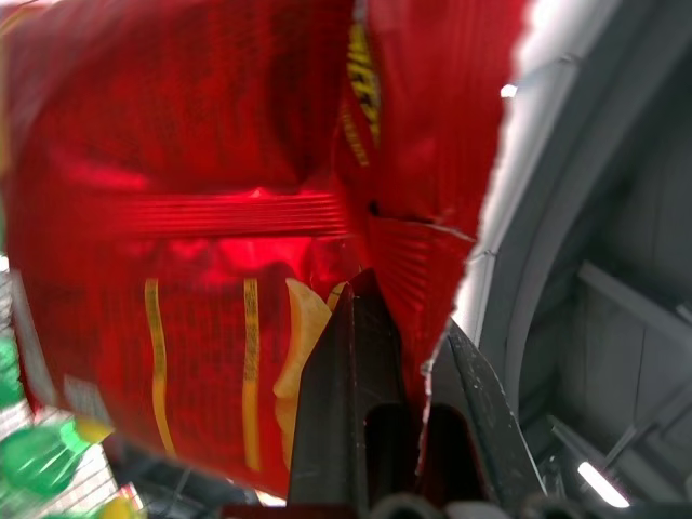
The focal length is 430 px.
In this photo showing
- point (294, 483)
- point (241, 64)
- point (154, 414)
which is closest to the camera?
point (294, 483)

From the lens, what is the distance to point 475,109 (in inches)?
2.63

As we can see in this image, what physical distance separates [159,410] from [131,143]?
0.07 m

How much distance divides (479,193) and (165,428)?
109mm

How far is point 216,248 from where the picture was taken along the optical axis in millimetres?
111

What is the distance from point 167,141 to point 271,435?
0.254 ft

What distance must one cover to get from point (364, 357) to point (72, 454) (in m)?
0.40

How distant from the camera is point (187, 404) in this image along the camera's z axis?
0.379 ft

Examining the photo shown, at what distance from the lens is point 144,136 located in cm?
10.5

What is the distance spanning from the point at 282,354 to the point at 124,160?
6.5 cm

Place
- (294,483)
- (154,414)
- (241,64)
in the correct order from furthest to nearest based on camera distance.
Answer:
(154,414), (241,64), (294,483)

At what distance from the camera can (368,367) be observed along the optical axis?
0.220 ft

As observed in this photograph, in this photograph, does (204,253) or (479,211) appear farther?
(204,253)

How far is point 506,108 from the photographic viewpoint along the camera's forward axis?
6.5cm

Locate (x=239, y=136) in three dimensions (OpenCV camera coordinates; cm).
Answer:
(-2.4, -2.9, 9.8)

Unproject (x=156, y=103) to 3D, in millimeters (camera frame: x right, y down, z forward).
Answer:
(-44, -37, 99)

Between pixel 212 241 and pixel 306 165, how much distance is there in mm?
32

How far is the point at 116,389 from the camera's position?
0.12 metres

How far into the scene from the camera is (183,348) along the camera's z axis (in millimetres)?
111

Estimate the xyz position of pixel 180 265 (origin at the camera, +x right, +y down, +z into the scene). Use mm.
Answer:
(-43, 1, 112)

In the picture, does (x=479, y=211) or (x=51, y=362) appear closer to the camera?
(x=479, y=211)

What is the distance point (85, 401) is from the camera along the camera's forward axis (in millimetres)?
134

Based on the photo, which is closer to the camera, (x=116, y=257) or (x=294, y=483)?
(x=294, y=483)
